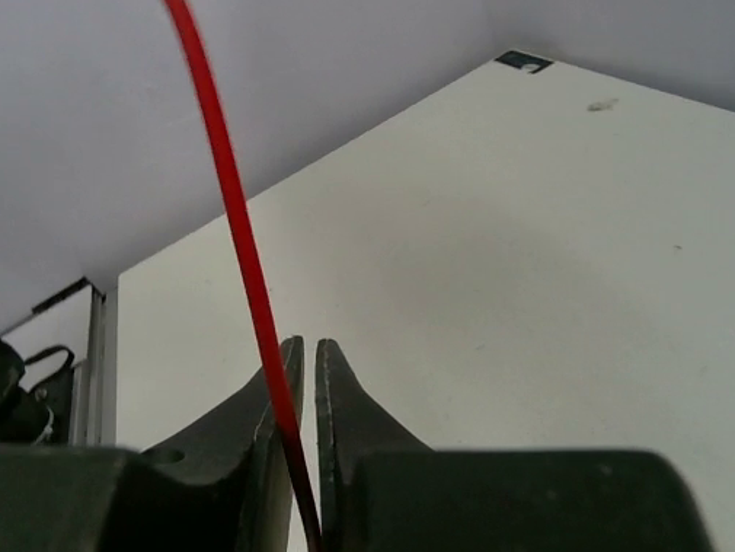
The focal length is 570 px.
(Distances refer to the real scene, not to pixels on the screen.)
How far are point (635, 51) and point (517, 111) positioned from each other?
0.144m

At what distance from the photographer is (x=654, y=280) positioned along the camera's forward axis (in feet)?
1.517

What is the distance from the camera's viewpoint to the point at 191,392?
1.856 ft

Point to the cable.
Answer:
[224,178]

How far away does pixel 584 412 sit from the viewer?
39.8cm

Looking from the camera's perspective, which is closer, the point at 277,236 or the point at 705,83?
the point at 705,83

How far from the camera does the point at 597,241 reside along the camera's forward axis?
519 mm

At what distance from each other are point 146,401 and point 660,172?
558 mm

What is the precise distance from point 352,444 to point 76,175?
835 millimetres

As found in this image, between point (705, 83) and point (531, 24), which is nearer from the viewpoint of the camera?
point (705, 83)

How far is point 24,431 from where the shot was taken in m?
0.573

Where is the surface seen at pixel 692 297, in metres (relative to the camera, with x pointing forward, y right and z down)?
(0.438, 0.242, 0.017)

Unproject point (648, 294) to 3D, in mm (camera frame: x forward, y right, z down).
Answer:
(454, 218, 15)

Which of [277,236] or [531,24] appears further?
[531,24]

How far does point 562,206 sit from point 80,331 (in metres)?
0.614

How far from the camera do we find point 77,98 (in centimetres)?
73.9

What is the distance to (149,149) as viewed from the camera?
80.3 cm

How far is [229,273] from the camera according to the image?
0.714m
